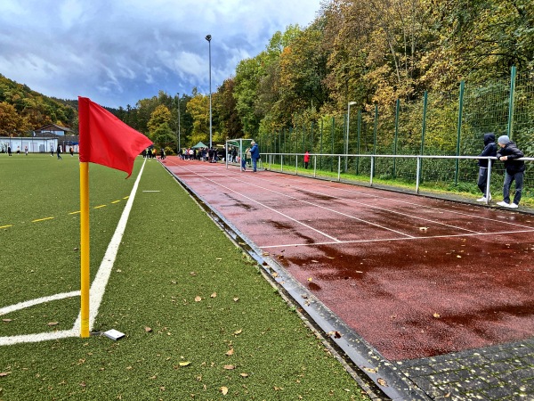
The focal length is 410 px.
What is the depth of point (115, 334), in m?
3.07
